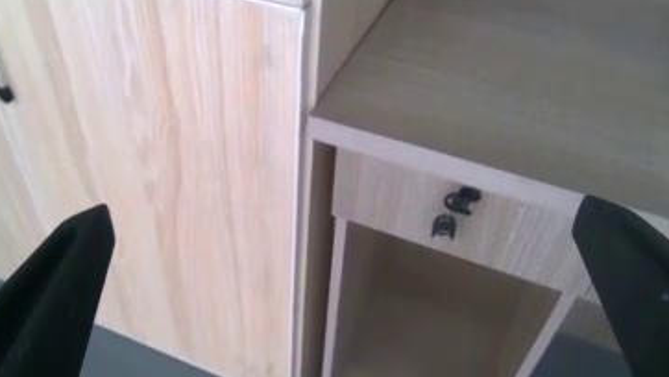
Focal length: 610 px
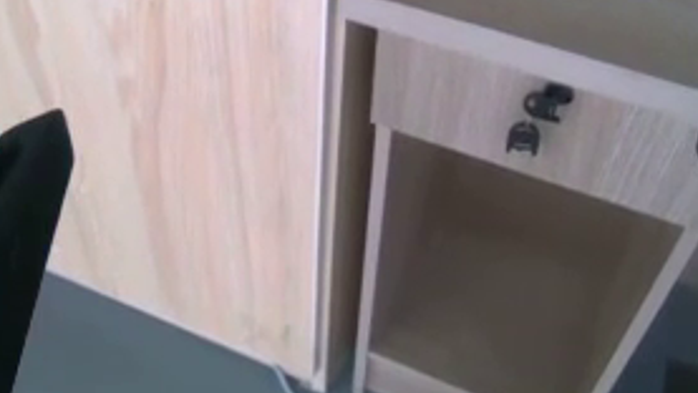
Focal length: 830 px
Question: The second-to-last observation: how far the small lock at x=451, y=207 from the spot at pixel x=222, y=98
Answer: They're about 254 millimeters apart.

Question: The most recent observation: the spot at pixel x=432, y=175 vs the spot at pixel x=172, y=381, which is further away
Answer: Farther: the spot at pixel x=172, y=381

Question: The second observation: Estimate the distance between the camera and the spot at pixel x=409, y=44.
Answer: About 609 millimeters.

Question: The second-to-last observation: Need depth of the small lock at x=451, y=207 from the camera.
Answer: Estimated at 606 millimeters.

